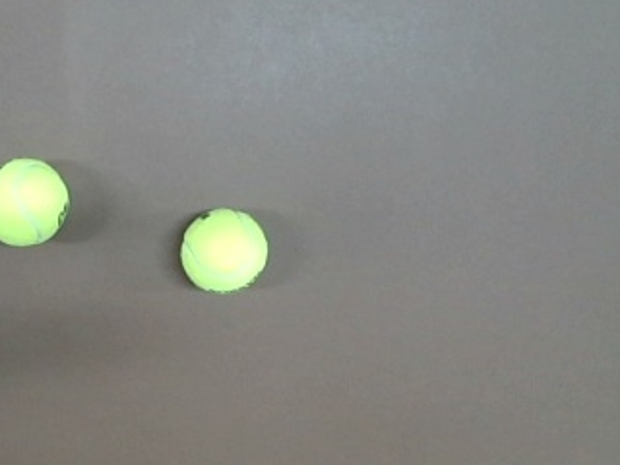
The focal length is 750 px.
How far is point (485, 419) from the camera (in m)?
0.656
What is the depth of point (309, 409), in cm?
64.8
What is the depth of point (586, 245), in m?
0.636
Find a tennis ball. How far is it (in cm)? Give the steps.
Pixel: (26, 200)
Opposite edges: (23, 159), (23, 245)
Size in the image = 245 − 159 = 86 px
Physical size ≈ 6.4 cm
Depth = focal length × physical size ÷ size in the image = 750 × 6.4 ÷ 86 = 55.8 cm
